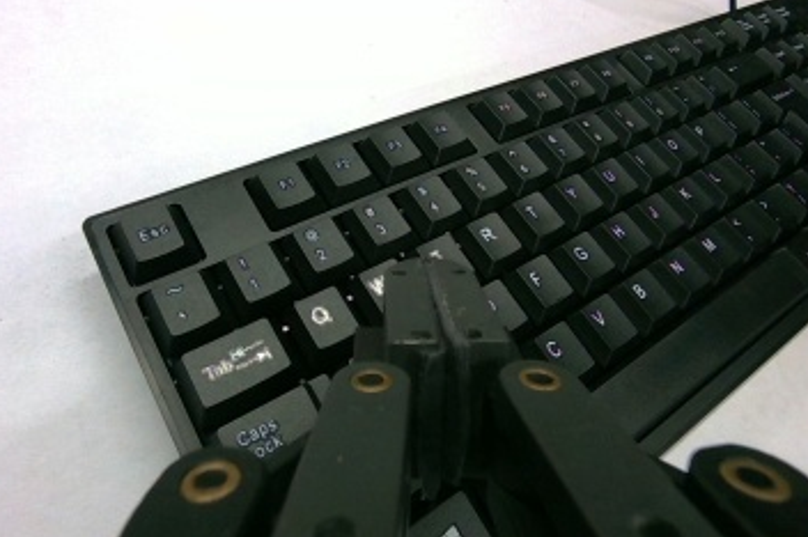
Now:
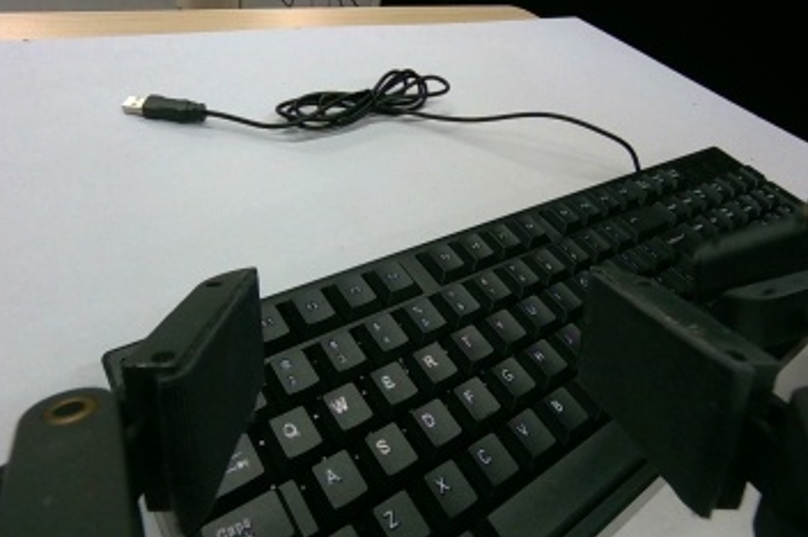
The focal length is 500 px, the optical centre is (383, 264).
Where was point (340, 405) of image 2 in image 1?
[380, 285]
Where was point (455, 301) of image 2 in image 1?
[518, 163]
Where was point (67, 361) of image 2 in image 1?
[46, 229]
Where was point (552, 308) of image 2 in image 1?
[633, 175]
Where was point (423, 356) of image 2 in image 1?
[479, 229]
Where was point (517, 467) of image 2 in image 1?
[592, 362]
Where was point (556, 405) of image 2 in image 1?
[638, 290]
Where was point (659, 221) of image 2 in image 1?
[763, 72]
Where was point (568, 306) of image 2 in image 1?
[652, 172]
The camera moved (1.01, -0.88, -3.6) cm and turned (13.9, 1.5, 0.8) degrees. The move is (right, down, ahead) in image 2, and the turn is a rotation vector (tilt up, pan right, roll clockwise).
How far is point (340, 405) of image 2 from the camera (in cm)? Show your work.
Match in image 1: (380, 285)
Lens distortion: small
With the camera's turn undone = (380, 285) rotated by (-13.9, -1.5, -0.8) degrees = (368, 410)
Parallax in x = 368 - 340 = 28 px
Pixels from centre = 368 - 383 = -15 px
Depth = (focal length * move right - pixels from centre * move ahead) / parallax = (500 * 1.01 - (-15) * (-3.6)) / 28 = (505 - 54) / 28 = 451 / 28 = 16.1 cm
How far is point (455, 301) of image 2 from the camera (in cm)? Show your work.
Match in image 1: (518, 163)
Lens distortion: small
With the camera's turn undone = (518, 163) rotated by (-13.9, -1.5, -0.8) degrees = (501, 284)
Parallax in x = 501 - 455 = 46 px
Pixels from centre = 501 - 383 = 118 px
Depth = (focal length * move right - pixels from centre * move ahead) / parallax = (500 * 1.01 - 118 * (-3.6)) / 46 = (505 - (-424.8)) / 46 = 929.8 / 46 = 20.2 cm
